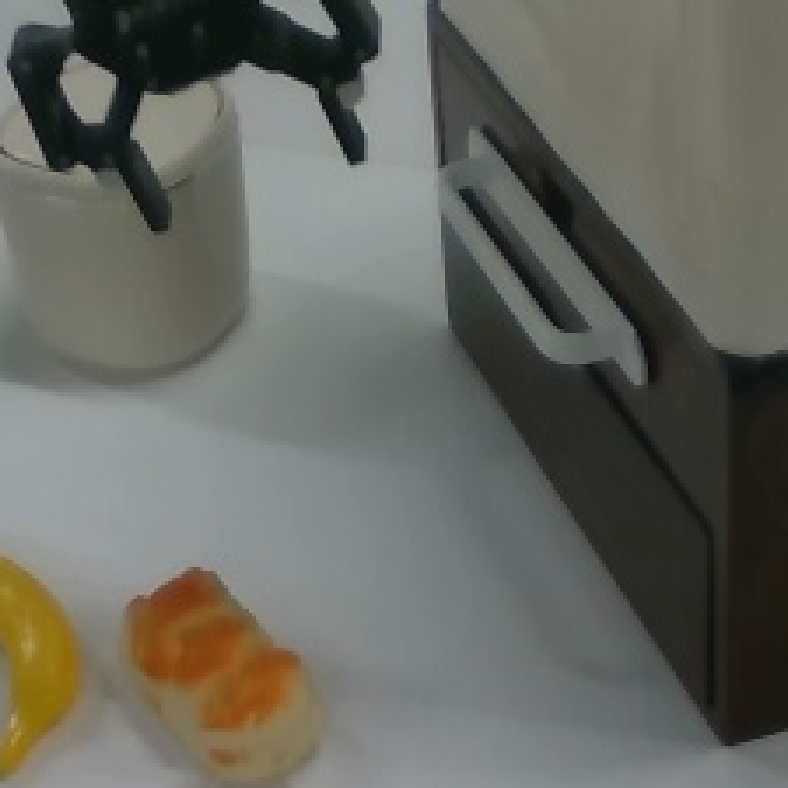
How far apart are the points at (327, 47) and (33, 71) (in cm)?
12.1
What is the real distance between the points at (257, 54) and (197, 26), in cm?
2.7
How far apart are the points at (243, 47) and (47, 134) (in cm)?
9.5
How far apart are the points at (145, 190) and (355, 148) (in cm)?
9.2
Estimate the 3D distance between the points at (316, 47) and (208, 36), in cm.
5.4
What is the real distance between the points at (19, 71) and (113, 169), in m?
0.06
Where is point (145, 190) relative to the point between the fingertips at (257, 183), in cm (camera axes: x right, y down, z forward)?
-4.8, 0.3, -0.5
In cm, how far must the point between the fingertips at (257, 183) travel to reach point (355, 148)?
5.0
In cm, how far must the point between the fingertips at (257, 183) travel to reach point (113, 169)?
6.2
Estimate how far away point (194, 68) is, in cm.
86.8
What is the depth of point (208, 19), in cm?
84.5
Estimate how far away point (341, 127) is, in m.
0.88
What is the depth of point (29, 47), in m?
0.88
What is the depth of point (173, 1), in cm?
85.1
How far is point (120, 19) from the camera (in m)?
0.86
